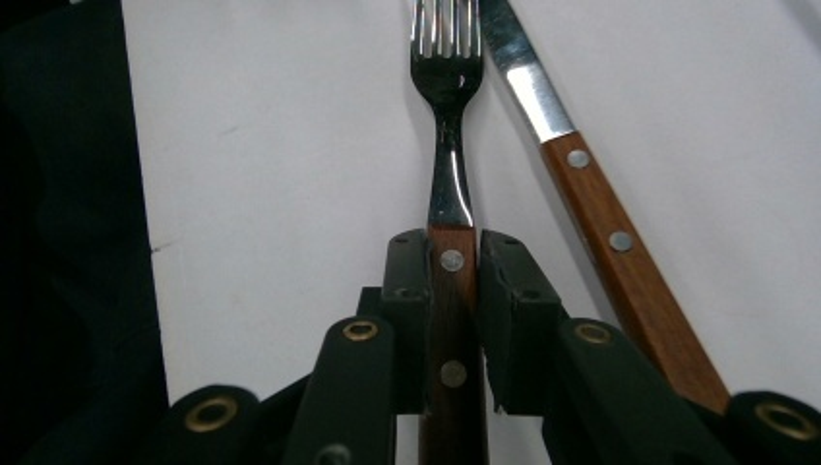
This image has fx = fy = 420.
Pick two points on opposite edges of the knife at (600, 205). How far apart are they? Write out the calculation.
Physical span ≈ 1.4 cm
Endpoints: (574, 221), (616, 197)
Apparent span = √((616 − 574)² + (221 − 197)²) = 48 px
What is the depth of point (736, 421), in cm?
5.3
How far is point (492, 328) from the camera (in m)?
0.08
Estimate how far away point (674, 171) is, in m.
0.13
